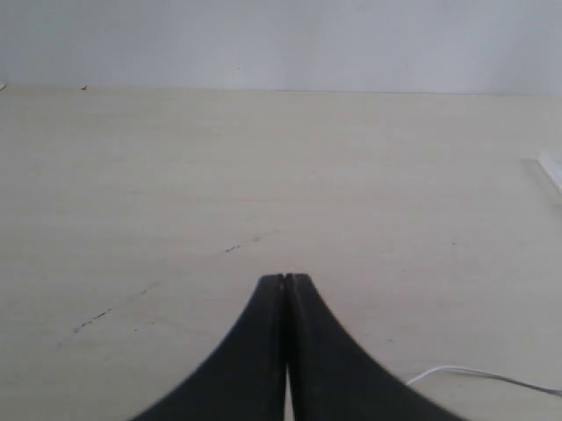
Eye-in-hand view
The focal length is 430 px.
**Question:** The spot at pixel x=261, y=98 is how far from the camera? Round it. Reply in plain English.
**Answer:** Depth: 0.64 metres.

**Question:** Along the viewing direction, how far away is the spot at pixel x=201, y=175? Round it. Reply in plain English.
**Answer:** The camera is 0.47 metres from the spot at pixel x=201, y=175.

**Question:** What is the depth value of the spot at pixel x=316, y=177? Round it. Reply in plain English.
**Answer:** The spot at pixel x=316, y=177 sits about 0.47 metres away.

